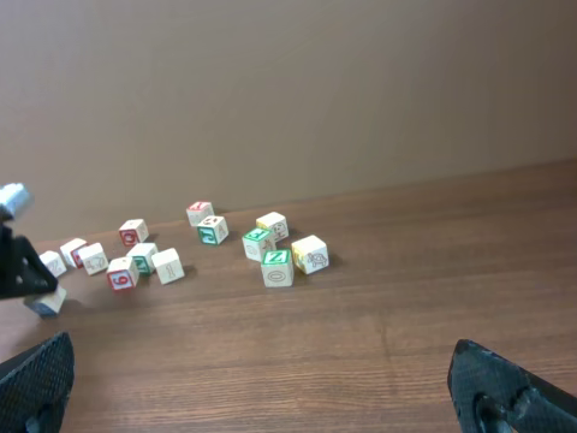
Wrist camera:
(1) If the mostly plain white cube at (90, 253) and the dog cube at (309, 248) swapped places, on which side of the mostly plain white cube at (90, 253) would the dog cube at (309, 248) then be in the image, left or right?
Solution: left
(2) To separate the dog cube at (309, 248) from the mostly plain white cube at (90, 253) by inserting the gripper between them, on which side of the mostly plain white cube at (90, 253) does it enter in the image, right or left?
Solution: right
